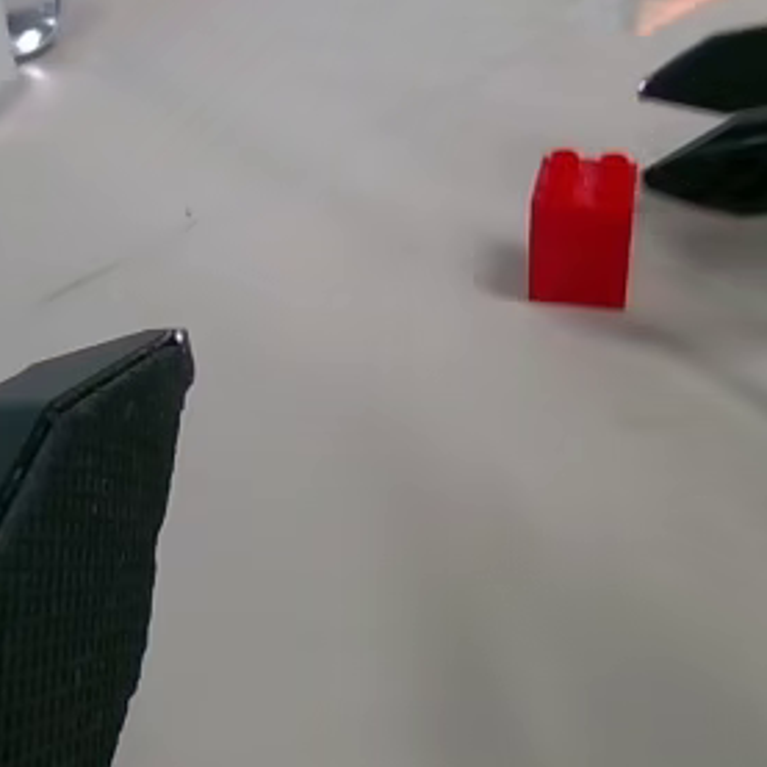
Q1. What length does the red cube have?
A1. 4.6 cm

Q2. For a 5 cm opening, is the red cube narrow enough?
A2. Yes

